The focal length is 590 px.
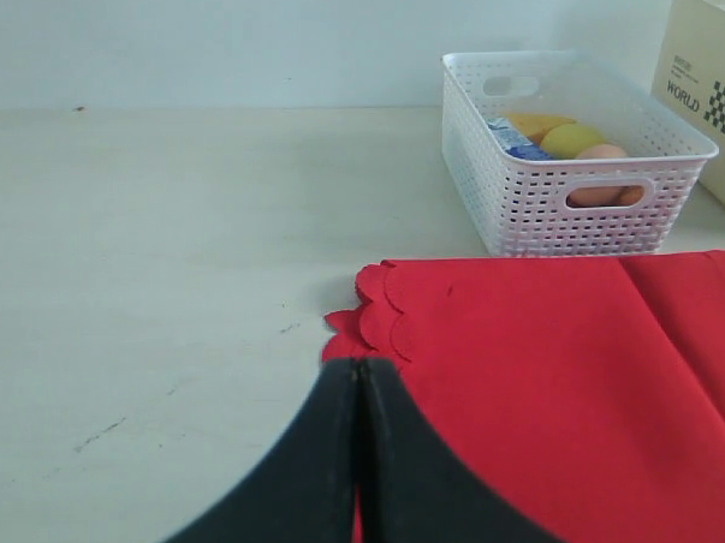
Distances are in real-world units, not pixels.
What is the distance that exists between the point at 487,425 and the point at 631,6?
0.507m

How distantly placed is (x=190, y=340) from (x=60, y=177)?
0.258 metres

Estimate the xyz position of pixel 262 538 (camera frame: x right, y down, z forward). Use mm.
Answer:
(-10, 27, 62)

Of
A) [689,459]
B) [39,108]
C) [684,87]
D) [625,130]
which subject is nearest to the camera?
[689,459]

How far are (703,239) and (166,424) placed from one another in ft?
1.335

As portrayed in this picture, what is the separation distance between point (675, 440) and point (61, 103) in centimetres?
64.2

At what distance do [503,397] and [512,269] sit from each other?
0.104m

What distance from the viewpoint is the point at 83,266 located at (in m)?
0.425

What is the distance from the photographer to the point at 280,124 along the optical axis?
0.620 meters

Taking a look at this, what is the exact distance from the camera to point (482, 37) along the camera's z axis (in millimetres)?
620

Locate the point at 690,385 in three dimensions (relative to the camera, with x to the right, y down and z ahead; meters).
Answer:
(0.183, 0.063, 0.339)

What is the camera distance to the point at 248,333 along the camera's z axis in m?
0.374

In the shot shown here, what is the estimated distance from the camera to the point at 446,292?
386mm

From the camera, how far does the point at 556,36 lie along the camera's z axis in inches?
24.57

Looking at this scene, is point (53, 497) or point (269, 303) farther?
point (269, 303)

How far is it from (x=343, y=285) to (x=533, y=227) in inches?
5.40

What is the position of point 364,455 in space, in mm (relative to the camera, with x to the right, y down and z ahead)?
(0, 30, 99)

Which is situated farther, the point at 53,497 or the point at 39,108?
the point at 39,108

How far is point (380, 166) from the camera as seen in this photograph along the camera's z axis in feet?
1.801

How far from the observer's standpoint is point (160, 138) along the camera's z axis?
1.929 ft

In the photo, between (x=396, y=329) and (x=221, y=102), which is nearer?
(x=396, y=329)

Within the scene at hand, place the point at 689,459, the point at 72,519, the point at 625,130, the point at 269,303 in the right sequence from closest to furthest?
the point at 72,519 < the point at 689,459 < the point at 269,303 < the point at 625,130

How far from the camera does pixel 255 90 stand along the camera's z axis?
64.0 cm
